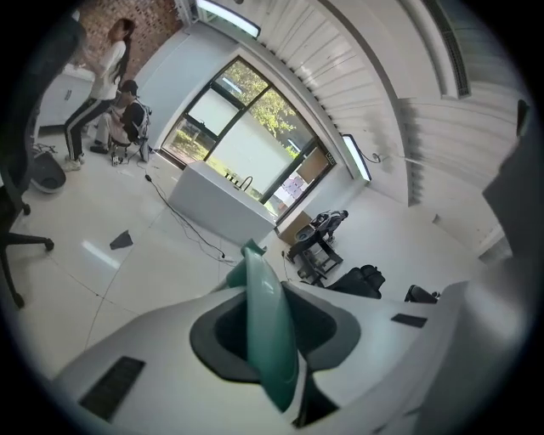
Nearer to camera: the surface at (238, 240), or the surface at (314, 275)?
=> the surface at (238, 240)
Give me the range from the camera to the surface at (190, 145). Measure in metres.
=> 3.58 m
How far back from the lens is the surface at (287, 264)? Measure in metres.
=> 3.87 m
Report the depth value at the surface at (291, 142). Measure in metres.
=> 4.46 m
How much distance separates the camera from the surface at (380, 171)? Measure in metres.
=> 3.80 m
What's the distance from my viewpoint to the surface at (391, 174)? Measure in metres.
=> 3.41 m
